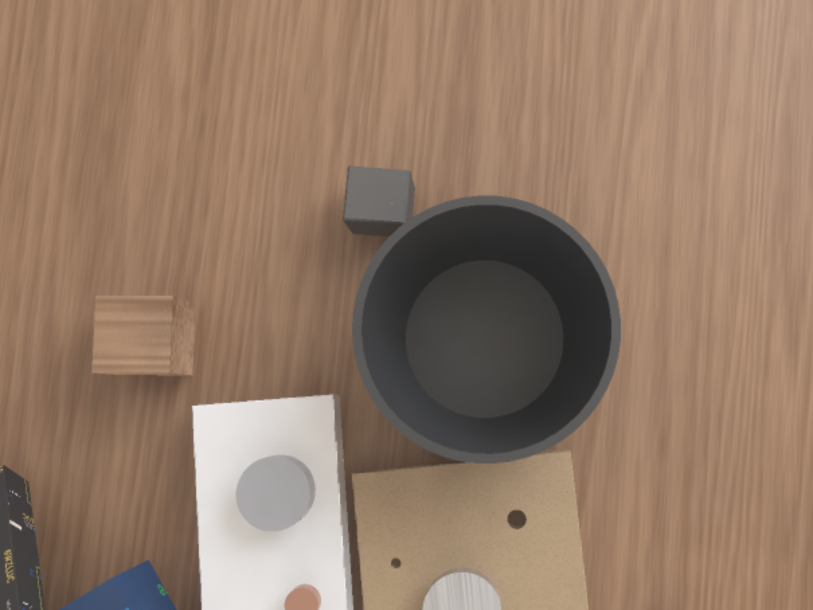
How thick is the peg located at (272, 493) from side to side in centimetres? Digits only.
3.0
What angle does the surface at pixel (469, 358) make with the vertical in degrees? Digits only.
90
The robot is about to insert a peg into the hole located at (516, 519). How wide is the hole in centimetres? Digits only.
0.8
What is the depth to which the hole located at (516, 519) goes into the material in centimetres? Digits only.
1.0
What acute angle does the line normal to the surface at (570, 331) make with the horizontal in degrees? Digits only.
21
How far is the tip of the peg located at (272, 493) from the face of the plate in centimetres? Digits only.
1.3
